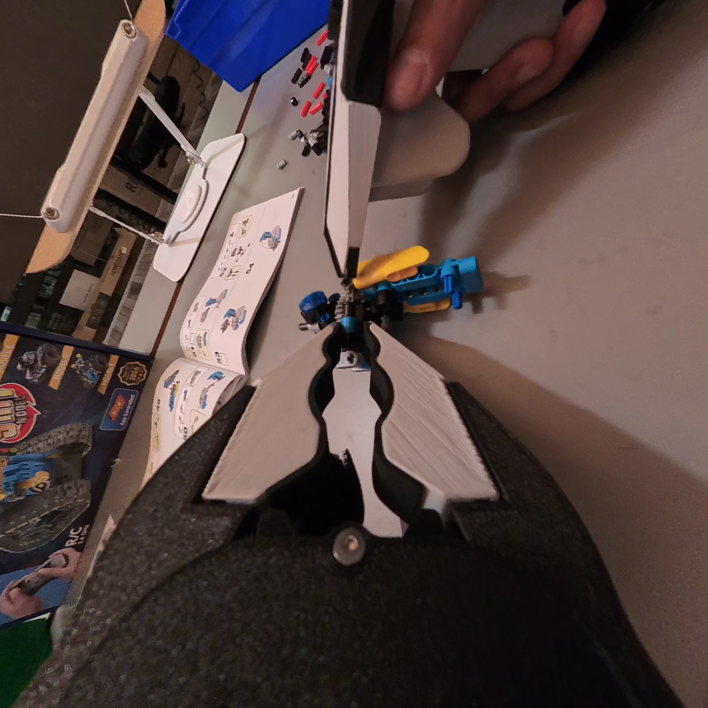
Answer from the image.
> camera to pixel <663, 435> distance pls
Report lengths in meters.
about 0.101 m
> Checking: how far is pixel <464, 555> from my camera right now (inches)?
about 2.0 in
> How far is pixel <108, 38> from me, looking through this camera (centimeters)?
about 28.7 cm
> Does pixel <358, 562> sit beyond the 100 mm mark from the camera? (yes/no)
no
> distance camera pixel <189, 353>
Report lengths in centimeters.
about 32.0 cm
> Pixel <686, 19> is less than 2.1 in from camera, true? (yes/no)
no
